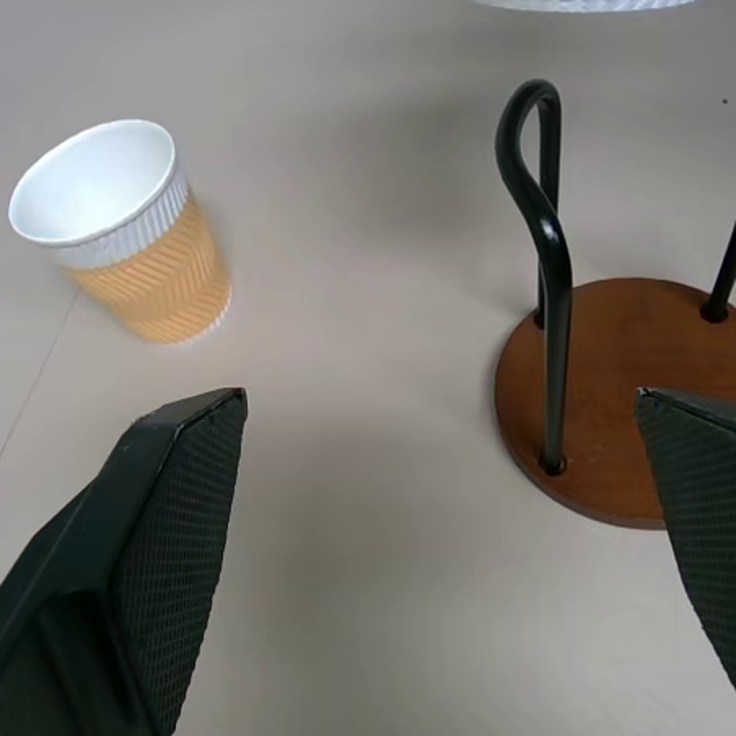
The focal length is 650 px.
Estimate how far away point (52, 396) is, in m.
0.323
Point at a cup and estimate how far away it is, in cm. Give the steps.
Pixel: (108, 202)
Edge pixels: (73, 137), (159, 341)
Size in pixels = sqrt((159 - 73)**2 + (341 - 137)**2) = 221 px
True size ~ 10.1 cm
Distance from the camera = focal length * true size / size in pixels = 650 * 10.1 / 221 = 29.7 cm
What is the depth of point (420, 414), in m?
0.270
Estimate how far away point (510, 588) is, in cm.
22.6
